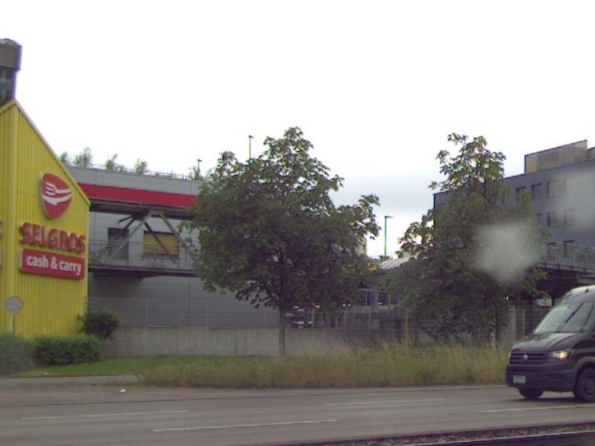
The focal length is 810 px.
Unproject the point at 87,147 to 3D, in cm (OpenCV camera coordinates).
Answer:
(-1263, -431, 5088)

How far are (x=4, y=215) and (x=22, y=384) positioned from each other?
9.74 meters

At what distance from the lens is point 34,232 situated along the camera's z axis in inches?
1204

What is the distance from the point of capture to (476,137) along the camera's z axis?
95.8 ft

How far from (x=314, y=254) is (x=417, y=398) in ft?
32.2

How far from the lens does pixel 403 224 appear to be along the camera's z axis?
3020cm

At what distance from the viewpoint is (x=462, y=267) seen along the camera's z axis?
26.0 meters

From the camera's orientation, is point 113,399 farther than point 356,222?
No

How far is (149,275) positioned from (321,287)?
2834 cm

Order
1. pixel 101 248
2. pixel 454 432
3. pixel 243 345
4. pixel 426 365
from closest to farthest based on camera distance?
pixel 454 432
pixel 426 365
pixel 243 345
pixel 101 248

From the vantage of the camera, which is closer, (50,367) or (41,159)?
(50,367)

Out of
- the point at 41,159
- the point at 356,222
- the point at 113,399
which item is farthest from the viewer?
the point at 41,159

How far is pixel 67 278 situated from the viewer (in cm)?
3263

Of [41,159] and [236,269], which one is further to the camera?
[41,159]

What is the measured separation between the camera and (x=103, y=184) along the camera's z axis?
4987 cm

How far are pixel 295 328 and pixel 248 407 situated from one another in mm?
21840

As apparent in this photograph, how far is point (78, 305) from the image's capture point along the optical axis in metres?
33.2

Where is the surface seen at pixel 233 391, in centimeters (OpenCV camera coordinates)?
(-152, 388, 1927)

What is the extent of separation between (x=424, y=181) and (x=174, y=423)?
20.1 metres

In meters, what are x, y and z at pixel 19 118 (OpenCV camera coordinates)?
(-9.83, -3.50, 30.04)

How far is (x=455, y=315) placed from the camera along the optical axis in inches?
1177

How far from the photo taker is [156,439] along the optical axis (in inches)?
388

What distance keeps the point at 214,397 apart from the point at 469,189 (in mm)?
13578
